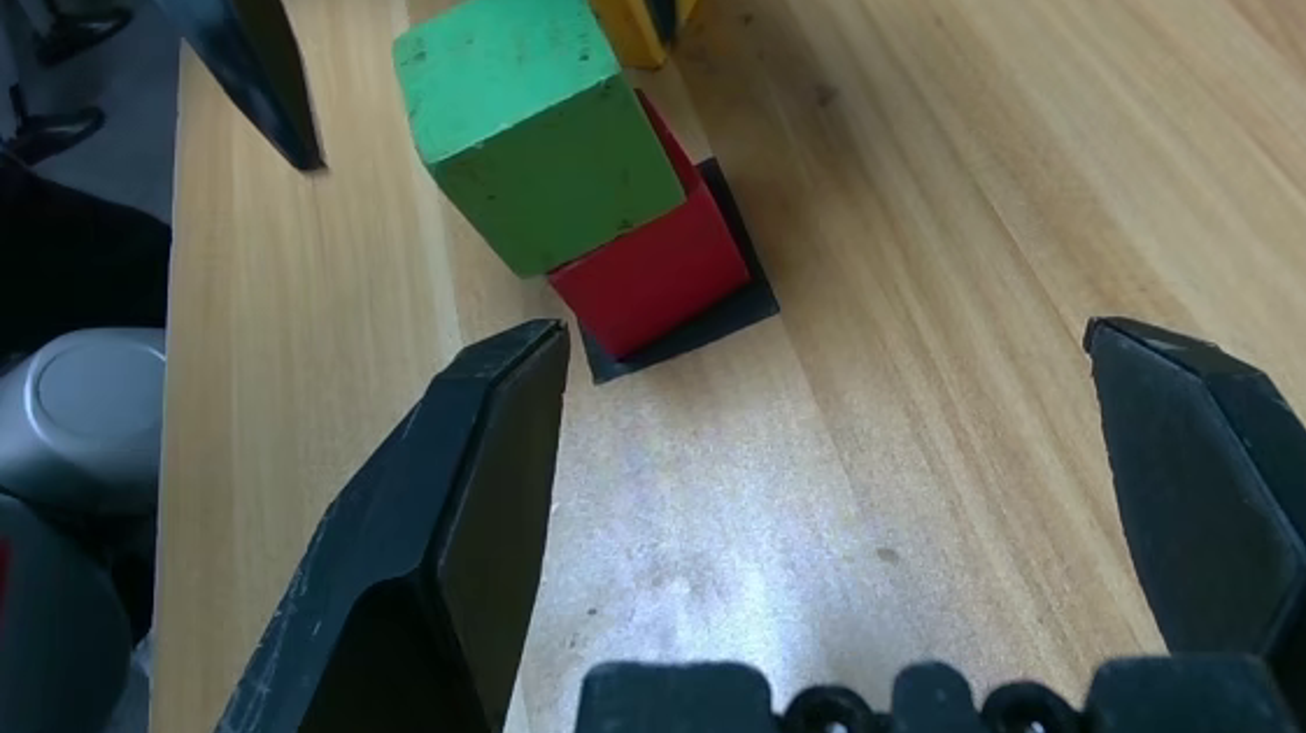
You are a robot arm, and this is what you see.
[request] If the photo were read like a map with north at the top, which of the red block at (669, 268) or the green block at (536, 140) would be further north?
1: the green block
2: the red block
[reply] 1
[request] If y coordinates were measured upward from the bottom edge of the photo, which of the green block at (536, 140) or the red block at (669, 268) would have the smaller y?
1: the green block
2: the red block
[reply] 2
